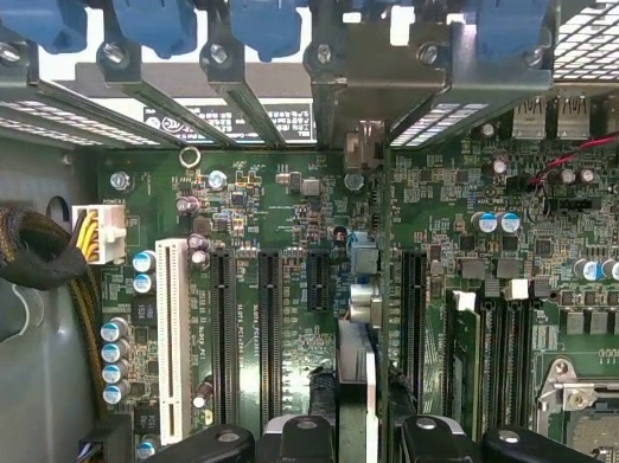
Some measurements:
Compare the depth of the gpu at (355, 402) and pixel (542, 346). Which is farther?
Options: the gpu at (355, 402) | pixel (542, 346)
Answer:
pixel (542, 346)
Who's farther from the camera here, pixel (618, 70) or pixel (419, 111)?
Options: pixel (419, 111) | pixel (618, 70)
Answer:
pixel (618, 70)
Is pixel (573, 348) less than 40cm out from the lens?
Options: No | Yes
Answer:
Yes
Quick one: depth of pixel (611, 250)?
Options: 30.7cm | 19.8cm
Answer:
19.8cm
If I'm looking through this camera, how far away is pixel (115, 195)?
Options: 20.2cm | 9.3cm
Answer:
20.2cm
How far back from the lens is pixel (576, 181)?
Options: 18.9cm | 12.6cm
Answer:
18.9cm
Roughly how far is the gpu at (355, 402) from pixel (115, 195) in the actual scene?
Options: 29.3cm | 13.7cm
Answer:
13.7cm
